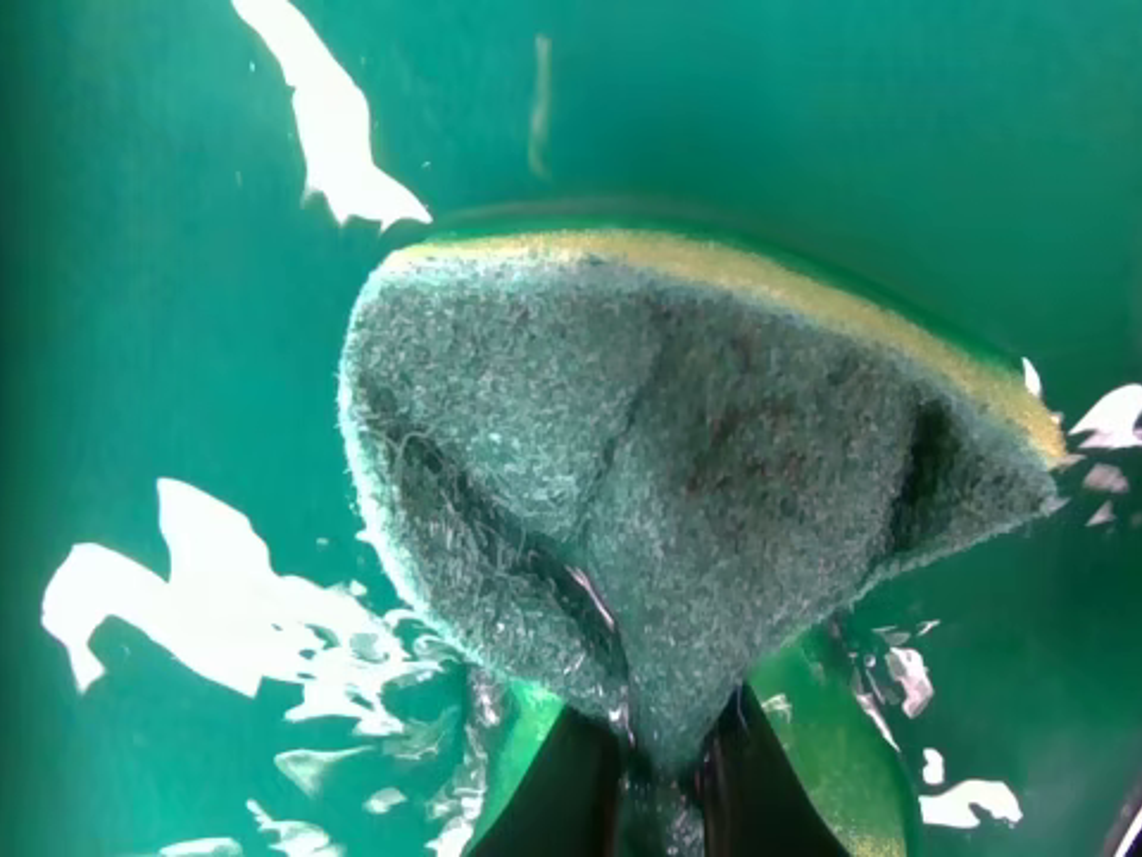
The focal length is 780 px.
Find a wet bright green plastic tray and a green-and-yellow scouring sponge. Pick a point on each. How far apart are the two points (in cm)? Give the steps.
Wet bright green plastic tray: pixel (98, 286), depth ≈ 8.4 cm
Green-and-yellow scouring sponge: pixel (667, 453), depth ≈ 7.6 cm
Gap in the image plane ≈ 6.5 cm
Depth gap = 8.4 - 7.6 = 0.8 cm
Straight-line distance = √(gap in the image plane² + depth gap²) = √(6.5² + 0.8²) = 6.5 cm
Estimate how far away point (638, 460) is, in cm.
7.6
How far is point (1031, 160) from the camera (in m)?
0.087
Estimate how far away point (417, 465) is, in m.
0.078
